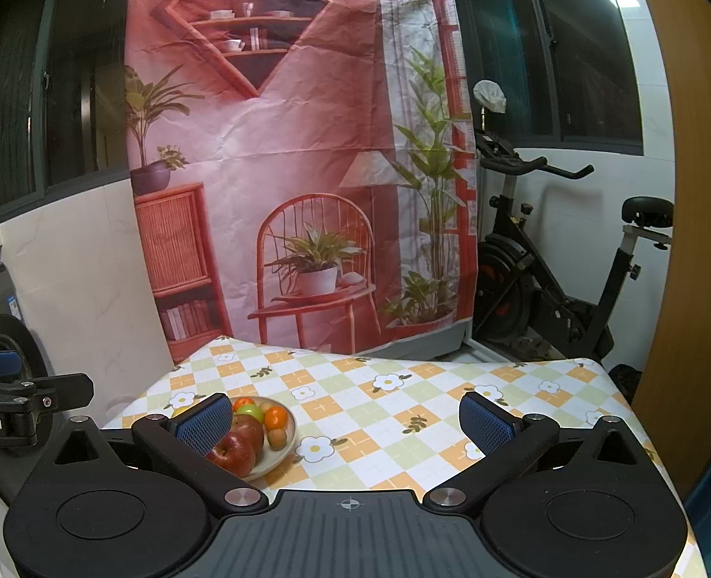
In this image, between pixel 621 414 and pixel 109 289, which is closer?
pixel 621 414

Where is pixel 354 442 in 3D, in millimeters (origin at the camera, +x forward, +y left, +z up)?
(471, 1, -222)

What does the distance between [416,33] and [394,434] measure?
133.6cm

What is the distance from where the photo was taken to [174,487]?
5.2 centimetres

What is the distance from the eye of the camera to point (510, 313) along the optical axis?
142.1 centimetres

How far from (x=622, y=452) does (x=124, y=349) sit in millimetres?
1473

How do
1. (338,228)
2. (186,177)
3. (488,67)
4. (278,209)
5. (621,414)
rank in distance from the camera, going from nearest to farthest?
(621,414)
(186,177)
(278,209)
(338,228)
(488,67)

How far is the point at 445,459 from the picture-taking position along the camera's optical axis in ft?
1.376

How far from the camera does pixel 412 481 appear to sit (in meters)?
0.389

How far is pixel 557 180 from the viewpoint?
1.344 metres

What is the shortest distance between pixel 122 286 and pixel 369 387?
104.5 cm

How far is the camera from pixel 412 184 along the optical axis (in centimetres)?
121.5

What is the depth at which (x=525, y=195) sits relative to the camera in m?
1.533

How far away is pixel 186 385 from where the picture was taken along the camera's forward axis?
631mm

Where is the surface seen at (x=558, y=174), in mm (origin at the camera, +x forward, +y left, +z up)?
(1259, -873, 505)

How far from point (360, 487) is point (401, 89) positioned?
3.953 feet

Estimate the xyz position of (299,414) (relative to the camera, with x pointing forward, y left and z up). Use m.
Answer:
(0.542, 0.092, -0.206)

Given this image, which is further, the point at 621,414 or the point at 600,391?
the point at 600,391

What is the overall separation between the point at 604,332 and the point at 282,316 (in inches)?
45.61

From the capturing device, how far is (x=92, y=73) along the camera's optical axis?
1.534 metres

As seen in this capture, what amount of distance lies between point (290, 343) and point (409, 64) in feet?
3.604

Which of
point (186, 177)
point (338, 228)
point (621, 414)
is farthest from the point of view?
point (338, 228)

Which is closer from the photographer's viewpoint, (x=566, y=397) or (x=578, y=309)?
(x=566, y=397)
